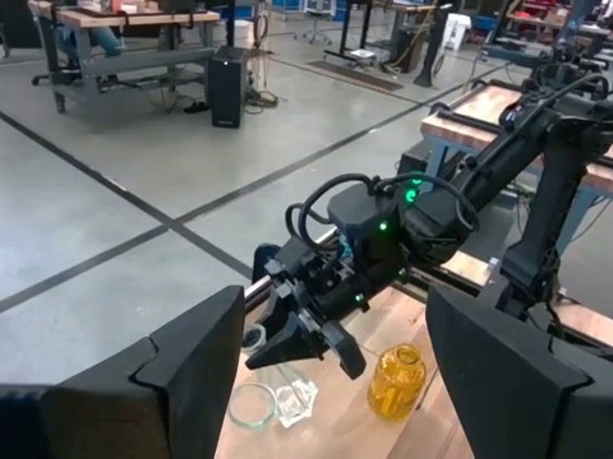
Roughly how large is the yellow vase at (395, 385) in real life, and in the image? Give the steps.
Actual size ≈ 10.0 cm
Edges: (383, 417), (411, 346)
Size in pixels = √((411 - 383)² + (417 - 346)²) = 76 px
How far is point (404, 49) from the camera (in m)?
5.74
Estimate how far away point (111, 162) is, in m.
2.96
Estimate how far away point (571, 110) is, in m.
0.49
